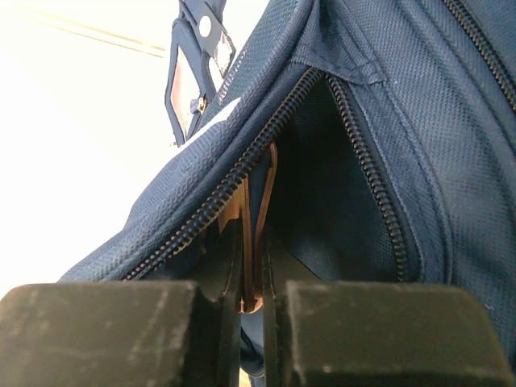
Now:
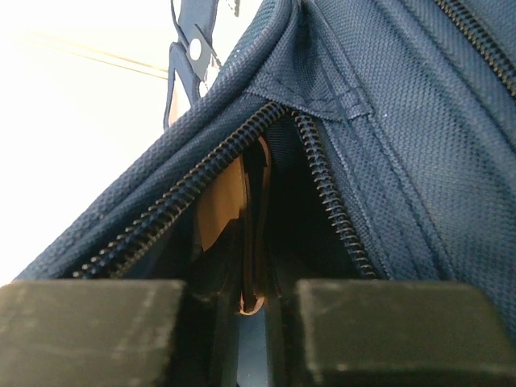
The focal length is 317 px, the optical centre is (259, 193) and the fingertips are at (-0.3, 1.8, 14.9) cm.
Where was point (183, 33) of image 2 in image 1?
[189, 10]
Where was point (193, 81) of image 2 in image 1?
[203, 57]
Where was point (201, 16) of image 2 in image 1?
out of view
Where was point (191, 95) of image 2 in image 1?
[200, 71]
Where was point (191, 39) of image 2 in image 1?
[200, 16]
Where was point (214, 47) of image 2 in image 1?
[224, 25]
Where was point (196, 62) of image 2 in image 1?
[205, 39]
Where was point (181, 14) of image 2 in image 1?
out of view
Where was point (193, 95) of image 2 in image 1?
[203, 71]
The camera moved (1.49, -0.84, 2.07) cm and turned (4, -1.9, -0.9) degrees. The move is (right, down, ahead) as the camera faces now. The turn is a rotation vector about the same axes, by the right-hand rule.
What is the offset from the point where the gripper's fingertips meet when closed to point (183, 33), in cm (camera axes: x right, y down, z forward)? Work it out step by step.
Match in image 1: (189, 10)
Lens distortion: small
Corrected for the turn = (189, 10) rotated by (-4, 1.9, 0.9) degrees = (205, 39)
Parallax in x = 205 - 183 = 22 px
Pixels from centre = 205 - 259 = -54 px
Depth = (focal length * move right - pixels from centre * move ahead) / parallax = (317 * 1.49 - (-54) * 2.07) / 22 = (472.33 - (-111.78)) / 22 = 584.11 / 22 = 26.6 cm
Right of the camera = (x - centre x) * depth / focal length = (183 - 259) * 26.6 / 317 = -6.4 cm
Down from the camera = (y - centre y) * depth / focal length = (33 - 193) * 26.6 / 317 = -13.4 cm
From the fingertips = (right, down, depth) - fingertips = (-6.4, -13.4, 26.6) - (-0.3, 1.8, 14.9) = (-6.1, -15.2, 11.7) cm
Between the fingers? no
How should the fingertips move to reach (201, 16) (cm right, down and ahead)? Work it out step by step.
Match in image 1: out of view, so can't triangulate
Estimated depth ~ 21.7 cm
Right of the camera = (x - centre x) * depth / focal length = (201 - 259) * 21.7 / 317 = -4.0 cm
Down from the camera = (y - centre y) * depth / focal length = (16 - 193) * 21.7 / 317 = -12.1 cm
From the fingertips = (right, down, depth) - fingertips = (-4.0, -12.1, 21.7) - (-0.3, 1.8, 14.9) = (-3.7, -13.9, 6.8) cm
Between the fingers? no
